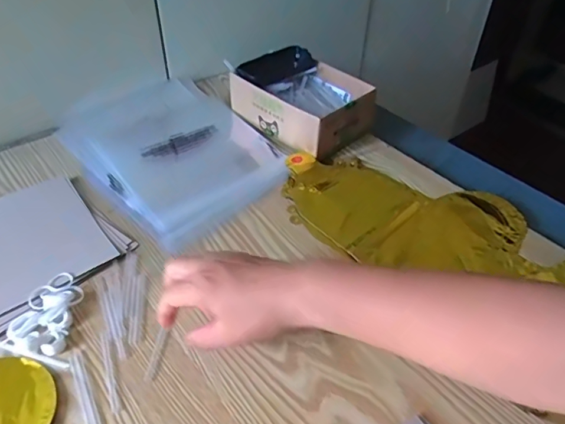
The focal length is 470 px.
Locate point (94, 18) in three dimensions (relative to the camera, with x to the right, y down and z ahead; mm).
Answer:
(-277, -286, 686)

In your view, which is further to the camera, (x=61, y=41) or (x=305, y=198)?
(x=61, y=41)

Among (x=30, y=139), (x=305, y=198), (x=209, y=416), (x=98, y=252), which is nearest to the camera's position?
(x=209, y=416)

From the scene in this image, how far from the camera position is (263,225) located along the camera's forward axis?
558 millimetres

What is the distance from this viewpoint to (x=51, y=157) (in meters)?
0.639

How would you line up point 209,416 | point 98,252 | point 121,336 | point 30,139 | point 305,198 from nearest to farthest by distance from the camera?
point 209,416
point 121,336
point 98,252
point 305,198
point 30,139

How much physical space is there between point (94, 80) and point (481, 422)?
0.686 meters

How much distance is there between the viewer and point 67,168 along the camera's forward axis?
625mm

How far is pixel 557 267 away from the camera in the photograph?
20.15 inches

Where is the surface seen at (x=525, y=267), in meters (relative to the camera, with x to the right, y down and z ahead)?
(0.269, 0.062, 0.519)

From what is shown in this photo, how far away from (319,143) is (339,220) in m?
0.124

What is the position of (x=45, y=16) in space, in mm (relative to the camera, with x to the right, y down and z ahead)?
(-340, -281, 667)

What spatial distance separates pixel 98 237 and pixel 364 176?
1.100 feet

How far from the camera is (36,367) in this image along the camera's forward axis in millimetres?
414

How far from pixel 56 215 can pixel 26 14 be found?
316mm

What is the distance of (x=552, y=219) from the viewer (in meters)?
0.619

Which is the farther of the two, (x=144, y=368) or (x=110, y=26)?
(x=110, y=26)

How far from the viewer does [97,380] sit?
40.8 cm

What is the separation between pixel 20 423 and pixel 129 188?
0.971 ft

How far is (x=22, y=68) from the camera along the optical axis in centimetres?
68.5

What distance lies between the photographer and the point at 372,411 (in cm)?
39.4

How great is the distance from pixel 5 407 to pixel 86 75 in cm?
50.7

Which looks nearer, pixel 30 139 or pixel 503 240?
pixel 503 240
